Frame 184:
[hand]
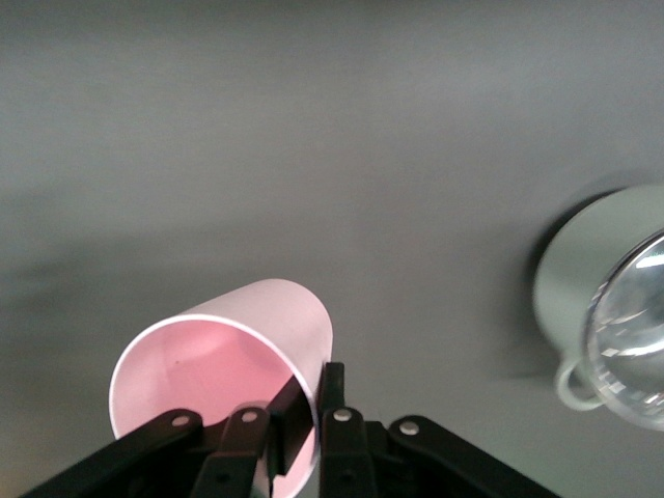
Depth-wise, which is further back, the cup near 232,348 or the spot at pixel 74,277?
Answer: The spot at pixel 74,277.
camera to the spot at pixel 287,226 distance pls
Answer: 509 mm.
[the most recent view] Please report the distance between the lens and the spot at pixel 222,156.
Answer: 481 mm.
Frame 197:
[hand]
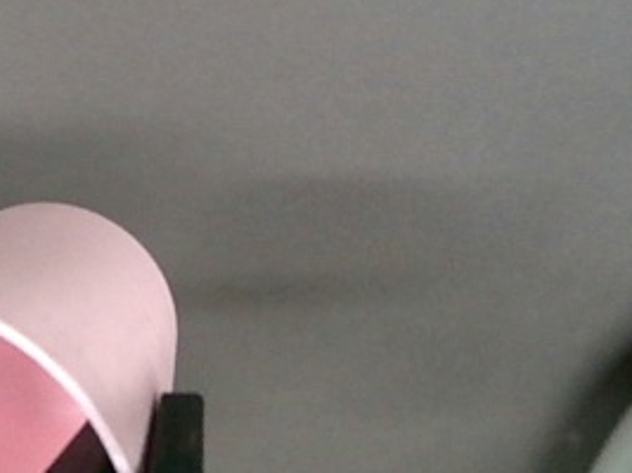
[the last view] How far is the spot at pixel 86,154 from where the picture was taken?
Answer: 285 mm.
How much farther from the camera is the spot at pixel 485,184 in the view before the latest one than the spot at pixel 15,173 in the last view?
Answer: 206 mm.
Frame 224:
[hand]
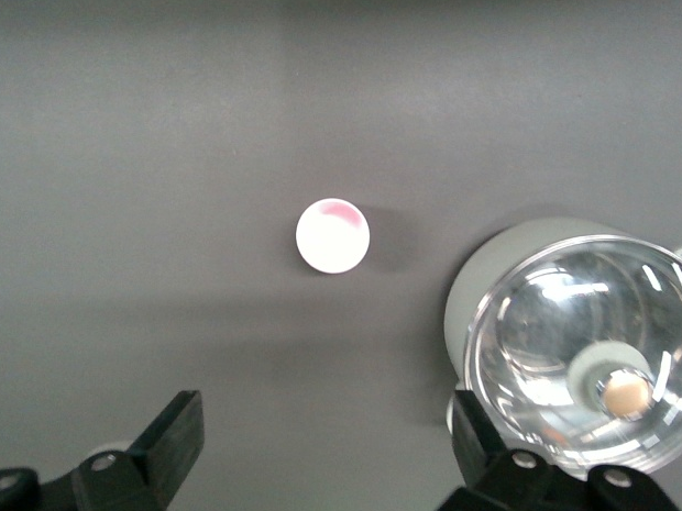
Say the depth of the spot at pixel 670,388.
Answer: 423 mm.
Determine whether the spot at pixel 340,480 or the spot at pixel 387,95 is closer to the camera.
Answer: The spot at pixel 387,95.
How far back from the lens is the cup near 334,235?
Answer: 505 mm.
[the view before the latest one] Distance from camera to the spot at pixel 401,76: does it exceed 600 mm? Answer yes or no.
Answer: No.
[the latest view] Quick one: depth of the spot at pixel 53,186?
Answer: 537 mm.
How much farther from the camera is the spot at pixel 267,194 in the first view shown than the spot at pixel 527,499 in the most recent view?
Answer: 406 mm.
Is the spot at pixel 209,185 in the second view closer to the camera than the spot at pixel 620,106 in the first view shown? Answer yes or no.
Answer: Yes.
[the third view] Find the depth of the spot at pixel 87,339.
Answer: 575 mm.
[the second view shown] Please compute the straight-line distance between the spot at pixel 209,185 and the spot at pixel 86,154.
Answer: 41 mm.
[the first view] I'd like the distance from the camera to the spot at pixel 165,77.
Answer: 452 mm.
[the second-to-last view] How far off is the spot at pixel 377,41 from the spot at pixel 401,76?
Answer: 14 mm.
